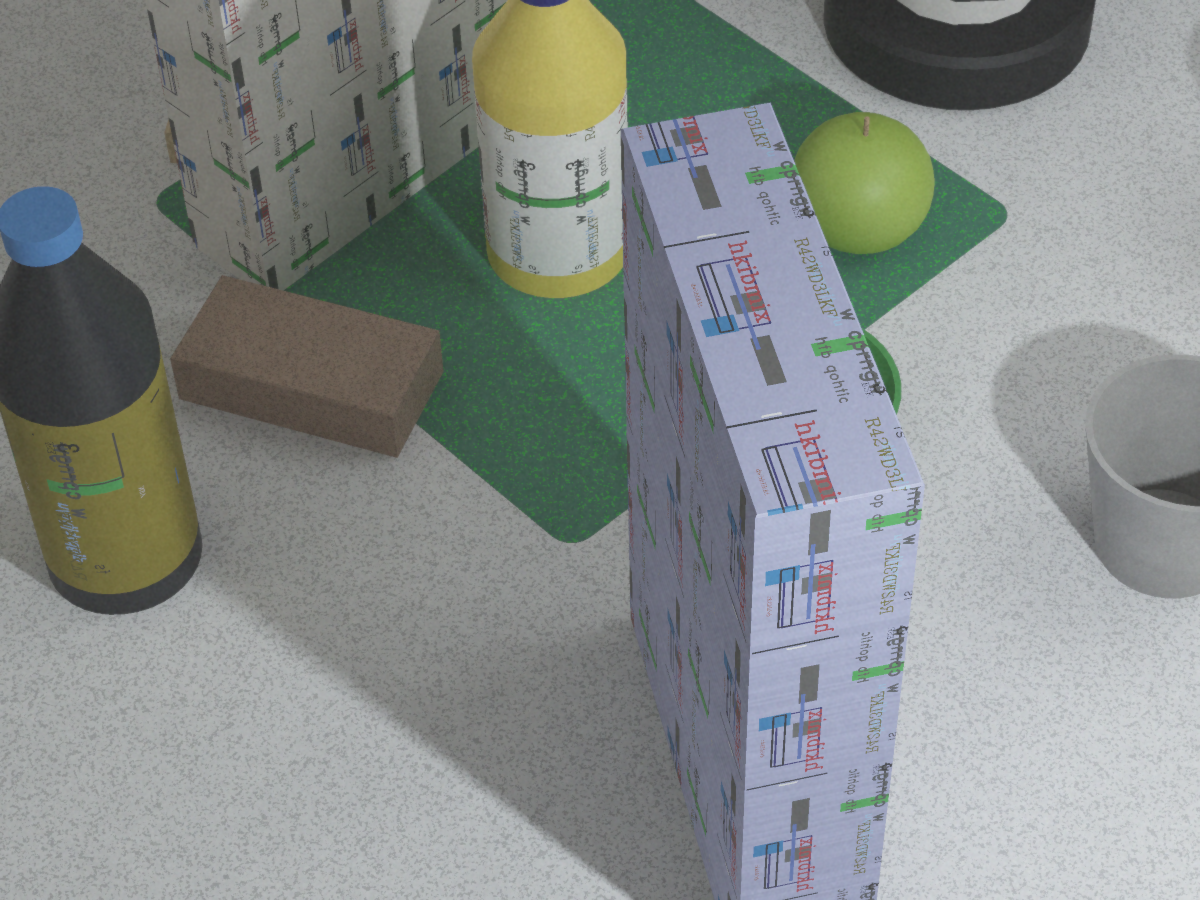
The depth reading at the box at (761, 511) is 800 millimeters.
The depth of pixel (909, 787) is 1070 millimeters.
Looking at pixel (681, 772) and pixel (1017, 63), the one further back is pixel (1017, 63).
